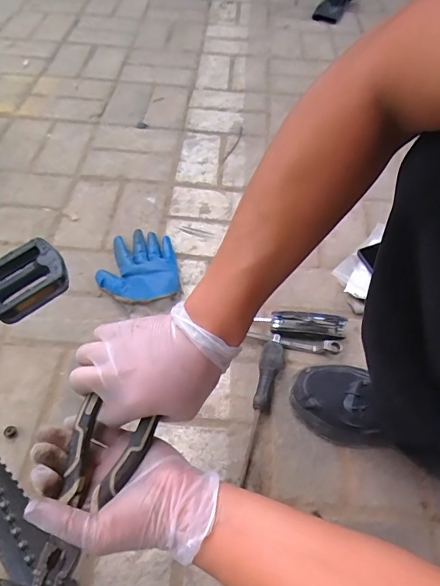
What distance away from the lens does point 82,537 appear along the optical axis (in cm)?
31.2

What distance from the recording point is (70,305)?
0.689 metres

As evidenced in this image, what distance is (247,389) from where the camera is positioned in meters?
0.626

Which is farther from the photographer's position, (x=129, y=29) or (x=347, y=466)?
(x=129, y=29)

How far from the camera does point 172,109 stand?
40.05 inches

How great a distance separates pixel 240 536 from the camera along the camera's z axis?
296 millimetres

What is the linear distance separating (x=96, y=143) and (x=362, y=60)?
2.501ft

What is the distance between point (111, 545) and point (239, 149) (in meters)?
0.796

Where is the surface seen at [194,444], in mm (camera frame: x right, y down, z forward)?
(-33, 198, 572)

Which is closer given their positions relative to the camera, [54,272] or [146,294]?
[54,272]

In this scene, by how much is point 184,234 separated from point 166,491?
0.523m

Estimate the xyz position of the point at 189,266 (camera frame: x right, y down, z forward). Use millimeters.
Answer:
(-53, -46, 754)

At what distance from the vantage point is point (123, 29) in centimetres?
122.8

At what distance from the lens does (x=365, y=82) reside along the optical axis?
273mm

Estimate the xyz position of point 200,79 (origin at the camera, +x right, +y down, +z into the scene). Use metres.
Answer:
(-0.047, -0.529, 1.090)

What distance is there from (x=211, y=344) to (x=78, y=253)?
0.490 meters

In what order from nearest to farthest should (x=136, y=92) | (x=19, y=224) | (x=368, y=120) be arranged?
(x=368, y=120)
(x=19, y=224)
(x=136, y=92)

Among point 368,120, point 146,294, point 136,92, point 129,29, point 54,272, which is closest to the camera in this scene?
point 368,120

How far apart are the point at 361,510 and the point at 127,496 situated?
337mm

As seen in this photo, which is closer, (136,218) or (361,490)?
(361,490)

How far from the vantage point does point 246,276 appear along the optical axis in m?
0.326

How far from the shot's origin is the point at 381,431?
54.4cm

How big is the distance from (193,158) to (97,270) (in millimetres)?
324
